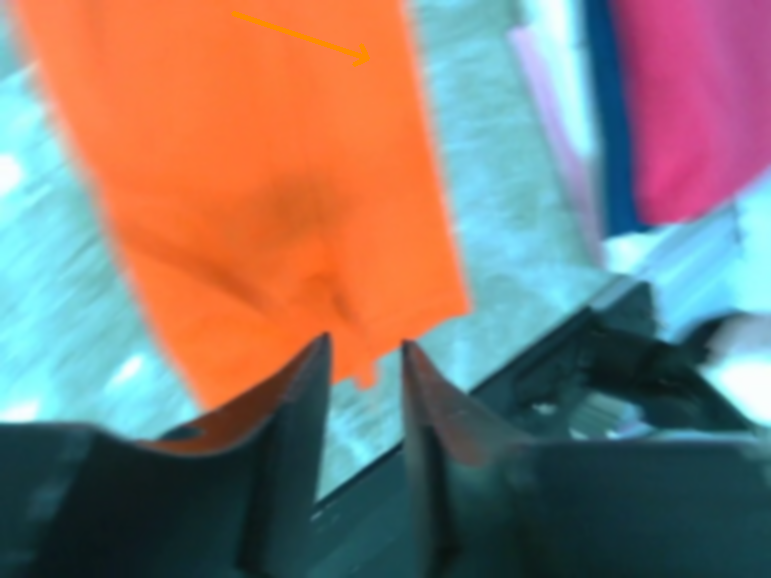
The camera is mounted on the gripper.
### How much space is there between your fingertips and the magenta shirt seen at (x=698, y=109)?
11.7in from the fingertips.

